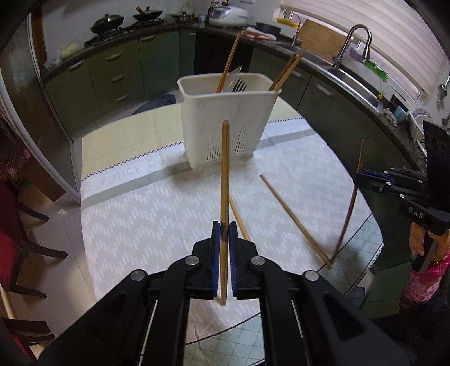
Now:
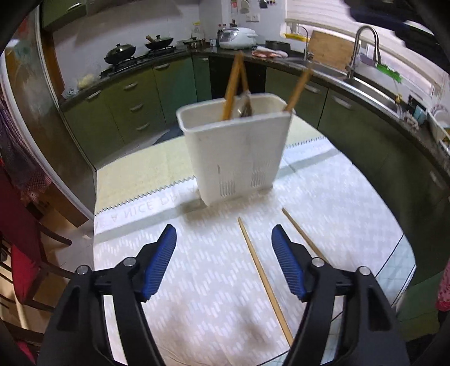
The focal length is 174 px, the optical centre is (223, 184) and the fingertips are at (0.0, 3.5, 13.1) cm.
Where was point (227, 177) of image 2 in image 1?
[215, 143]
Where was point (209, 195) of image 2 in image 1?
[197, 158]
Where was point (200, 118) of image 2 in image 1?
[197, 88]
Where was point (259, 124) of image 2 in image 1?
[249, 98]
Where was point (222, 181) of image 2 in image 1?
[210, 146]
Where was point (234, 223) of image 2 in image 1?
[218, 185]
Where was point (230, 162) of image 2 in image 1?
[219, 129]
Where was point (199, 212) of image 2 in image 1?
[185, 174]
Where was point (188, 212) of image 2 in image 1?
[175, 174]
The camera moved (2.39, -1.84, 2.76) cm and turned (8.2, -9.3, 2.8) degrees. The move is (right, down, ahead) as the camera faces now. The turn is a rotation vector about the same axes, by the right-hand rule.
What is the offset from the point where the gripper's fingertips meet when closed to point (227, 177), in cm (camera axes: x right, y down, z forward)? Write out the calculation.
Match in image 1: (215, 143)
Lens distortion: small
With the camera's turn undone = (215, 143) rotated by (-8.2, 9.3, -2.8) degrees = (242, 168)
Disparity in x = 242 − 227 = 15 px
Pixels from centre = 242 − 223 = 19 px
Depth = (focal length × move right − pixels from centre × move ahead) ÷ disparity = (174 × 2.39 − 19 × 2.76) ÷ 15 = (415.86 − 52.44) ÷ 15 = 363.42 ÷ 15 = 24.2 cm
Right of the camera = (x − centre x) × depth ÷ focal length = (227 − 223) × 24.2 ÷ 174 = 0.6 cm
Down from the camera = (y − centre y) × depth ÷ focal length = (177 − 184) × 24.2 ÷ 174 = -1.0 cm
Offset = (right, down, depth) − fingertips = (0.6, -1.0, 24.2) − (0.0, 3.5, 13.1) = (0.6, -4.5, 11.1) cm
Would the fingertips close on that exact spot? no
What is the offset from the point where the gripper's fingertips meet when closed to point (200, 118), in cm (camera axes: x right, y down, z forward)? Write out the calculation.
Match in image 1: (197, 88)
Lens distortion: too large to triangulate
Depth ≈ 22.3 cm
Right of the camera ≈ -3.1 cm
Down from the camera ≈ -9.0 cm
Offset = (right, down, depth) − fingertips = (-3.1, -9.0, 22.3) − (0.0, 3.5, 13.1) = (-3.1, -12.5, 9.2) cm
Would the fingertips close on that exact spot? no
